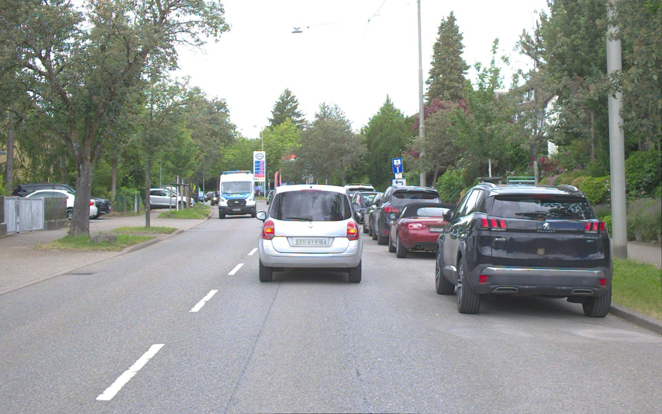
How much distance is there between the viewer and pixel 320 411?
26.7 ft

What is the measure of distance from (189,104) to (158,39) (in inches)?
526

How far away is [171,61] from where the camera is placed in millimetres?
29792

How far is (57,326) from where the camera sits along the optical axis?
534 inches

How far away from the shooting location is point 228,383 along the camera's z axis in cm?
921

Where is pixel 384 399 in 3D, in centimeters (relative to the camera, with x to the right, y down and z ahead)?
(41, 142, 859)

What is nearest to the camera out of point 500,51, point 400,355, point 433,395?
point 433,395

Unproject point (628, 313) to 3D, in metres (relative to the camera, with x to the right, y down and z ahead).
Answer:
(3.73, 1.37, 14.71)

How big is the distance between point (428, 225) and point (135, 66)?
32.0 feet

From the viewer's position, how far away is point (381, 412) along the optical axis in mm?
8171

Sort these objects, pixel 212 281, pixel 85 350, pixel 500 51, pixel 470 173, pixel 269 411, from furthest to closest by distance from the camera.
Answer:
pixel 470 173, pixel 500 51, pixel 212 281, pixel 85 350, pixel 269 411

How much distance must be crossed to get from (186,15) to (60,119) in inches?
189

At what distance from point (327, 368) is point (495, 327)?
3.85 m

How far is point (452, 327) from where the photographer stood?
13.3m

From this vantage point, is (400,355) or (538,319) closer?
(400,355)

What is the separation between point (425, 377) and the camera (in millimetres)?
9743

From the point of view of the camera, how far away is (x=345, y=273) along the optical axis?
61.7 ft

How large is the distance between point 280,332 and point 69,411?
174 inches

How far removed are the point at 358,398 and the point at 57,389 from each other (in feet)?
8.09

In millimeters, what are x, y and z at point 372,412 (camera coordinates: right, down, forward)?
(304, 1435, 8137)

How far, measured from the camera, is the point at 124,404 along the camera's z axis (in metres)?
8.46

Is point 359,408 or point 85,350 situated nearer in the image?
point 359,408

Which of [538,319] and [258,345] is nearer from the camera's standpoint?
[258,345]
